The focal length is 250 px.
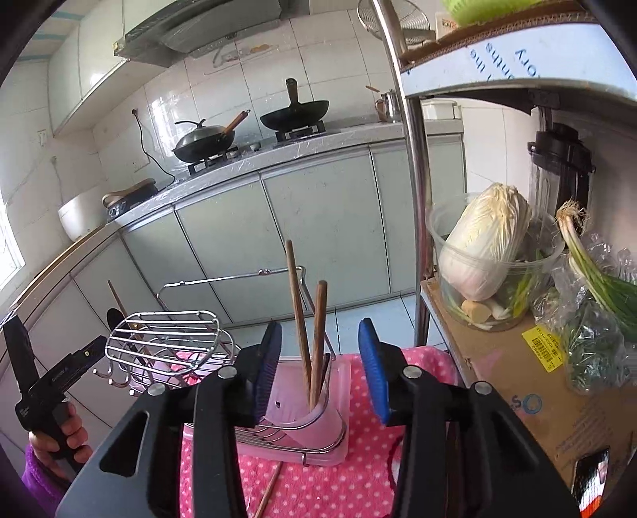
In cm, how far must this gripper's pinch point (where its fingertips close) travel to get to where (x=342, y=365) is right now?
26.2

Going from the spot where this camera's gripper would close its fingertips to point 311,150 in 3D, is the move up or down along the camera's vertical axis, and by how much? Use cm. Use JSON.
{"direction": "up", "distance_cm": 41.4}

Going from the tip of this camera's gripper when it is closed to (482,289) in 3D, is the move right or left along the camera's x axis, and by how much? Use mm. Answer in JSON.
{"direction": "right", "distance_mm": 232}

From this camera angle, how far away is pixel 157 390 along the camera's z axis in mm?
63

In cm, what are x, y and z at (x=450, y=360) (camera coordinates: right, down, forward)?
(21.9, 16.3, 34.3)

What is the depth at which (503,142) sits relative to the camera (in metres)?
0.519

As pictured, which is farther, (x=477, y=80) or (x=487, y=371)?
(x=487, y=371)

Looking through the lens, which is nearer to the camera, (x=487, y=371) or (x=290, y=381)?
(x=290, y=381)

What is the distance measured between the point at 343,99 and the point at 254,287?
1.101m

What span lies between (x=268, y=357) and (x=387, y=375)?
4.7 cm

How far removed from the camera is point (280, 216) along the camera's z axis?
905 mm

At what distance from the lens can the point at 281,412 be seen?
0.171m

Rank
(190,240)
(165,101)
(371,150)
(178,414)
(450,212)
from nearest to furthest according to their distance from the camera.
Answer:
(178,414) → (450,212) → (371,150) → (190,240) → (165,101)

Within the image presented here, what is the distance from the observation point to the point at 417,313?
0.547m

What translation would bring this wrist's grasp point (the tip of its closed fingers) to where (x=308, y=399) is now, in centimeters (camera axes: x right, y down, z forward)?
(-1.0, 7.1, 4.3)

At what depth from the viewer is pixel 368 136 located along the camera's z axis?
2.450 feet

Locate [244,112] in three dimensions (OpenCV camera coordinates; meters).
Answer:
(-0.295, -0.589, 0.806)

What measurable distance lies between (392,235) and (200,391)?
96.2cm

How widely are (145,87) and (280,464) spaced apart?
1906 mm

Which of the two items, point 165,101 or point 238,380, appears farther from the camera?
point 165,101

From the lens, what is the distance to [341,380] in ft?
1.095

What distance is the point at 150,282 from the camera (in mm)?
1051

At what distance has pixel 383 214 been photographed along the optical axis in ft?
2.980

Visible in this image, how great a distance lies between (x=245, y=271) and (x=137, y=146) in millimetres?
1225

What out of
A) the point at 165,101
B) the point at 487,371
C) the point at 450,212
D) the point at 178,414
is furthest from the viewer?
the point at 165,101

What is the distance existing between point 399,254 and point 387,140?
47.5 cm

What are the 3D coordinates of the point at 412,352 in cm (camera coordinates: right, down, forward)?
(14.6, 14.1, 35.0)
